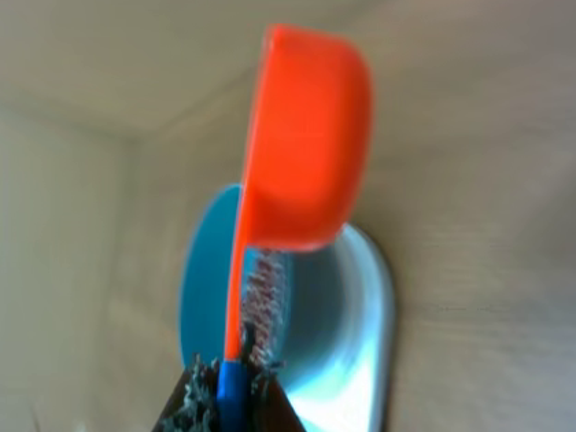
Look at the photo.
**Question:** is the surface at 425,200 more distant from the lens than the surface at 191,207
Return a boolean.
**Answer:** False

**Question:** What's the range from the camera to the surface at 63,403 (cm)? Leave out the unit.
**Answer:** 97.8

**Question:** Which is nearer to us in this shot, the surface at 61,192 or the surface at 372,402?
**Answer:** surface at 372,402

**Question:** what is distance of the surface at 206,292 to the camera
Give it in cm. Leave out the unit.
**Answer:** 39.9

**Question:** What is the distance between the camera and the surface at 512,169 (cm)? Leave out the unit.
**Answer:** 28.1

